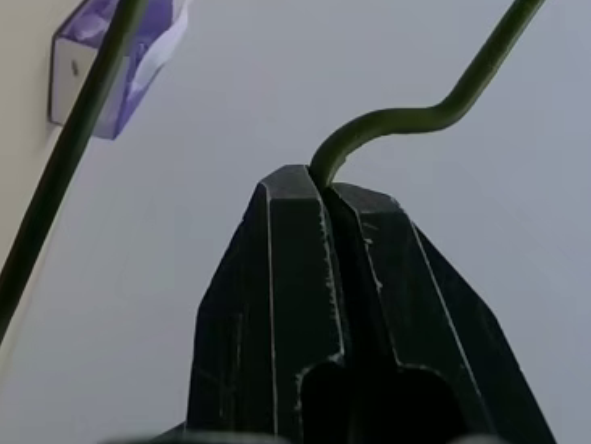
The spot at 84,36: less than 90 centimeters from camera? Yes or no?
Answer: yes
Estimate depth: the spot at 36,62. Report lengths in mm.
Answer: 395 millimeters from the camera.
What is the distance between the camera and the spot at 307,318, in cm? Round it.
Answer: The camera is 6 centimeters from the spot at 307,318.
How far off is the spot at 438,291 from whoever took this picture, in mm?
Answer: The spot at 438,291 sits about 69 millimeters away.
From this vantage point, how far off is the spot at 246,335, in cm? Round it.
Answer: The spot at 246,335 sits about 6 centimeters away.
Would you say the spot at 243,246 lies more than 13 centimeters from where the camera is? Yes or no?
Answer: no
